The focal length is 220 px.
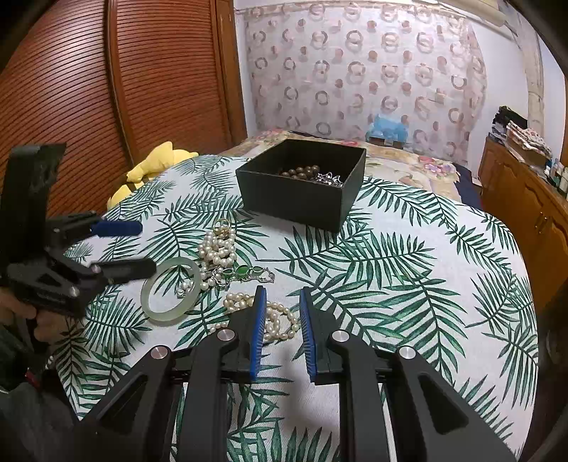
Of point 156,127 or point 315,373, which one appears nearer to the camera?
point 315,373

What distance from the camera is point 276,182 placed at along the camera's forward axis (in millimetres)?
225

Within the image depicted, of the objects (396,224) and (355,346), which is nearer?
(355,346)

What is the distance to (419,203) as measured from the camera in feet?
0.856

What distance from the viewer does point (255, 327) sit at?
8.7cm

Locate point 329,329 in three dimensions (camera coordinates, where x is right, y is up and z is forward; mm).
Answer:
(20, -38, 87)

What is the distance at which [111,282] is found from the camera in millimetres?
115

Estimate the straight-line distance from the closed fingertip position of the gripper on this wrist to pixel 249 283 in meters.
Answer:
0.073

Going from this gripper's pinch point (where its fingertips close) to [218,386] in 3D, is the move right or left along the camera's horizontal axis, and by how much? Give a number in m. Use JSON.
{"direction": "left", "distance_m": 0.021}

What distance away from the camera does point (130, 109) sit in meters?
0.670

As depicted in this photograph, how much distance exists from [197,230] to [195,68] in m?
1.210

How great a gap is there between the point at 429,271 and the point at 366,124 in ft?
6.570

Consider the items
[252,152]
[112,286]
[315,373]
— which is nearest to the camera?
[315,373]

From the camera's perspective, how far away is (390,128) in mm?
1597

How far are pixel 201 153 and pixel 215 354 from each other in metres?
1.337

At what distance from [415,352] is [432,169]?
1316 mm

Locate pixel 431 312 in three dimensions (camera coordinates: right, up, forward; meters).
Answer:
(0.127, -0.062, 0.148)

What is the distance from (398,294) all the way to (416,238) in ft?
0.270

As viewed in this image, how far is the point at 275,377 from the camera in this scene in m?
0.131

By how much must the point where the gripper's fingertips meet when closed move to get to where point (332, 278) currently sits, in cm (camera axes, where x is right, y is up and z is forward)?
(4.3, 0.2, 6.1)

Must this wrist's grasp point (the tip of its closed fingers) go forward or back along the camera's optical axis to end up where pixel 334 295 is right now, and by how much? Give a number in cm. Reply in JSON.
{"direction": "forward", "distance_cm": 4.8}

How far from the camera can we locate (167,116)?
87.2 centimetres

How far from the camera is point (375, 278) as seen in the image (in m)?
0.184

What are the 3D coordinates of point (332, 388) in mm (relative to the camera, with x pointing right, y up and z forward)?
(33, -100, 120)

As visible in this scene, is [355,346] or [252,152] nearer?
[355,346]

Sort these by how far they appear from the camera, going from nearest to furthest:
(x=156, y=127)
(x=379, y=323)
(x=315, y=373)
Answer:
(x=315, y=373)
(x=379, y=323)
(x=156, y=127)

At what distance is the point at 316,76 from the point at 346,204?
203.7 cm
